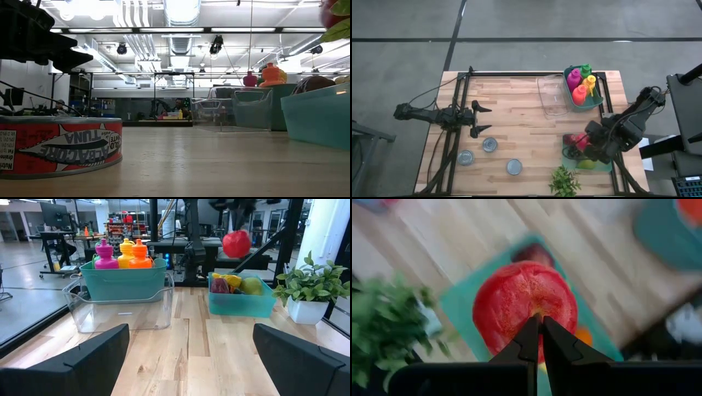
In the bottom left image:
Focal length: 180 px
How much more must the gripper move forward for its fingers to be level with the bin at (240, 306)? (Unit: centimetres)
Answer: 36.3 centimetres
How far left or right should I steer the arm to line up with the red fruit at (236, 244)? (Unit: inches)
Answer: right 5.9 inches
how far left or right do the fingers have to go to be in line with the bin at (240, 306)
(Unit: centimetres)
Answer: right 16.8 centimetres
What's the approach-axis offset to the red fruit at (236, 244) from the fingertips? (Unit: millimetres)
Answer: 402 millimetres
